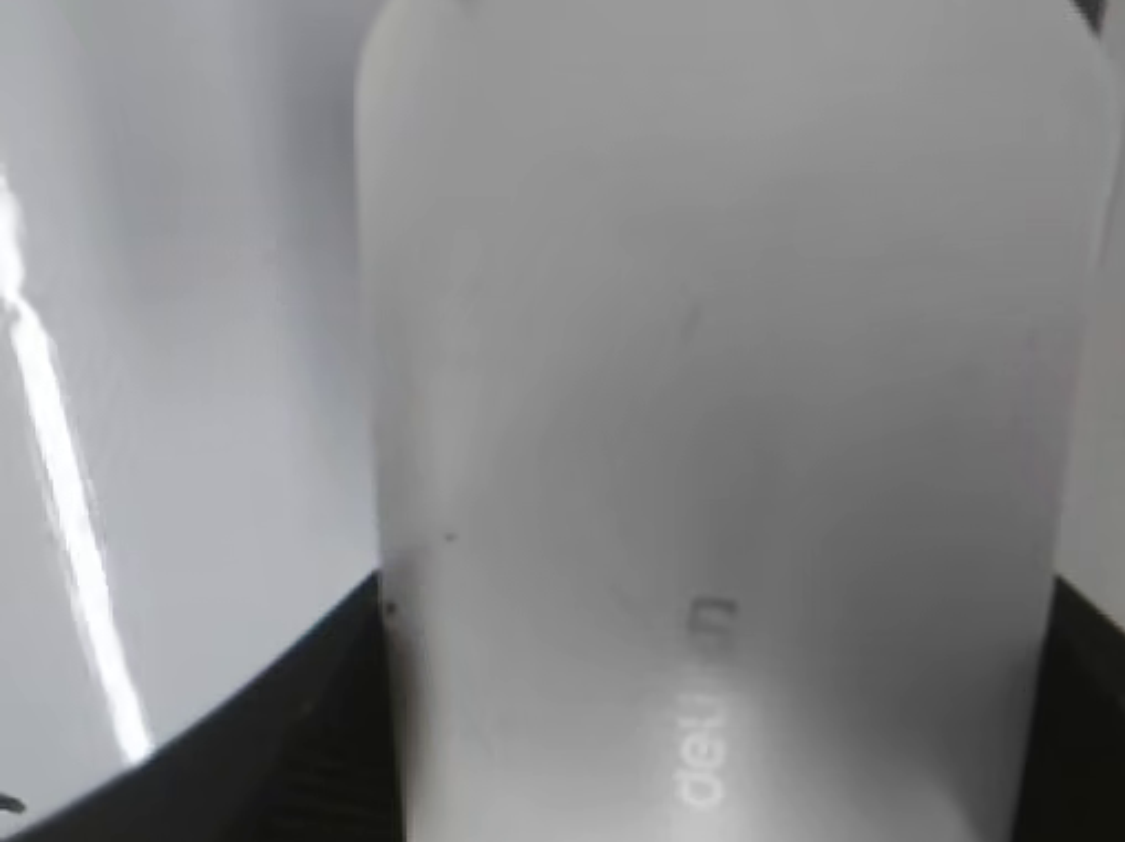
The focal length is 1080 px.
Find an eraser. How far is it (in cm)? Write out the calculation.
Location: (730, 354)
Opposite edges: (376, 447), (1066, 447)
Span in pixels = 1066 - 376 = 690 px
Real span ≈ 5.9 cm
Depth = focal length × real span / span in pixels = 1080 × 5.9 / 690 = 9.2 cm
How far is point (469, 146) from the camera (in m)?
0.086
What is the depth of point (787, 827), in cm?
10.5
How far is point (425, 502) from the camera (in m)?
0.096
